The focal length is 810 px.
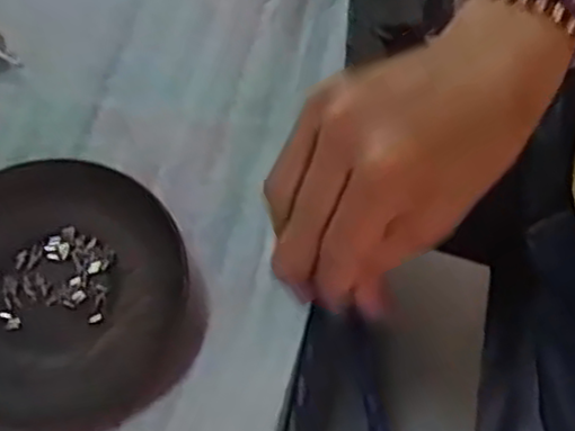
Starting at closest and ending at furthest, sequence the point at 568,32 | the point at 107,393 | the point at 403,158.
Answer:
the point at 403,158 → the point at 568,32 → the point at 107,393

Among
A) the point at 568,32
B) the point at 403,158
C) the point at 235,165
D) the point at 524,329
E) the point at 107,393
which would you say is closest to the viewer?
the point at 403,158

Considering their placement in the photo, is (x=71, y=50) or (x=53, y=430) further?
(x=71, y=50)

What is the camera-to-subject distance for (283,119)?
15.55 inches

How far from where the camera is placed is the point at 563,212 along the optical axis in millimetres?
466

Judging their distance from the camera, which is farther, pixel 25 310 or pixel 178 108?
pixel 178 108

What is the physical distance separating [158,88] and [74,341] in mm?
127

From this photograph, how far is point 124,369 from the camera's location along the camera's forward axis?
342 mm

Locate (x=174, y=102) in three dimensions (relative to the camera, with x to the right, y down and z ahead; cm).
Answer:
(-5.3, -5.3, 39.5)

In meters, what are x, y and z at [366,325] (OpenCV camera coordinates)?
(0.033, 0.046, 0.336)

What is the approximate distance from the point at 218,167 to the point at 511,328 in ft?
0.611

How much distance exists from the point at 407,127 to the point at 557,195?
224 millimetres

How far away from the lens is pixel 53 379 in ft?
1.127

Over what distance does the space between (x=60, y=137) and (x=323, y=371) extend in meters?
0.165

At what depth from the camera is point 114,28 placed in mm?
409

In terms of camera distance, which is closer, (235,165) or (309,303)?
(309,303)

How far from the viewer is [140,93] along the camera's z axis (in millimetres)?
398

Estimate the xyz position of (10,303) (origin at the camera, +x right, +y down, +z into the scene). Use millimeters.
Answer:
(-117, 38, 354)

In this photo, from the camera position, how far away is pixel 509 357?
0.436m

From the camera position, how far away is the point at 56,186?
363 millimetres

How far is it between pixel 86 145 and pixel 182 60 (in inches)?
2.45

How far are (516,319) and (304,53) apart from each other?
7.27 inches

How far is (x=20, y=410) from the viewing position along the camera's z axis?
13.14 inches
